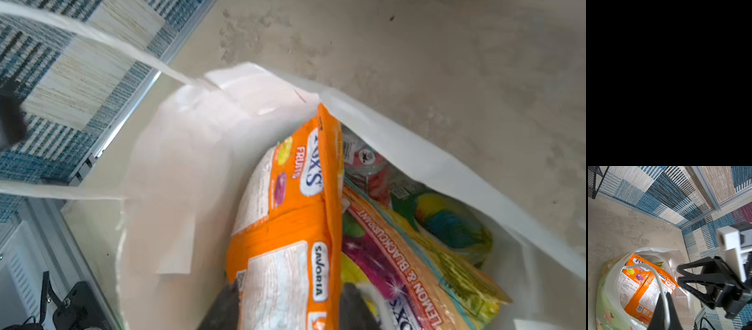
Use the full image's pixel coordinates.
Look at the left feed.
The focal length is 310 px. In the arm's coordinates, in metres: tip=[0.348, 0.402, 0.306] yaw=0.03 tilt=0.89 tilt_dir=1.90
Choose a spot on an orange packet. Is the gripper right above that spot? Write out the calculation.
Orange packet: at (295, 200)
Where the gripper would land: (320, 290)
Error right in the image ~ -0.015 m
Error up in the image ~ 0.038 m
Image right, in the arm's axes = (cos(yaw), sin(yaw)) = (cos(0.03), sin(0.03)) = (1.000, 0.030)
Image up, in the arm's axes = (-sin(yaw), cos(yaw)) = (-0.030, 1.000)
Move = error right * image right + error up * image up = -0.015 * (1.000, 0.030) + 0.038 * (-0.030, 1.000) = (-0.016, 0.038) m
Target = tip + move = (0.348, 0.402) + (-0.016, 0.038) = (0.332, 0.440) m
Distance to move = sqrt((-0.016)**2 + 0.038**2) = 0.041 m
Lined up (within 0.02 m)? 0.041 >= 0.02, so no
